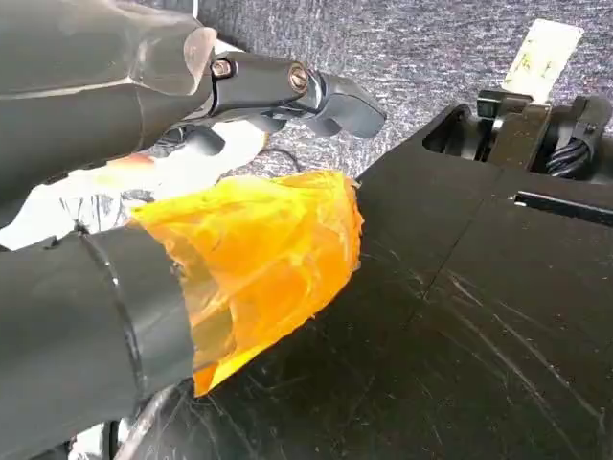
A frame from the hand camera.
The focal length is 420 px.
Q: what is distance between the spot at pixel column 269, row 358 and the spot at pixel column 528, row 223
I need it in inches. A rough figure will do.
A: Straight-line distance, the spot at pixel column 269, row 358 to the spot at pixel column 528, row 223: 4 in.
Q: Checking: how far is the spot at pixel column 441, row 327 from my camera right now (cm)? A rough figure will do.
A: The spot at pixel column 441, row 327 is at a depth of 10 cm.
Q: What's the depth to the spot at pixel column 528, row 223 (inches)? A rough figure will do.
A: The distance between the lens and the spot at pixel column 528, row 223 is 5 in.
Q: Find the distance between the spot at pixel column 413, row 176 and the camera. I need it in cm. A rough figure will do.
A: The z-distance from the camera to the spot at pixel column 413, row 176 is 16 cm.
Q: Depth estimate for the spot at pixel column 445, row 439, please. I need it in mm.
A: Looking through the camera, the spot at pixel column 445, row 439 is about 83 mm away.
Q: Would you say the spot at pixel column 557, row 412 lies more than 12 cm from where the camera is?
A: No
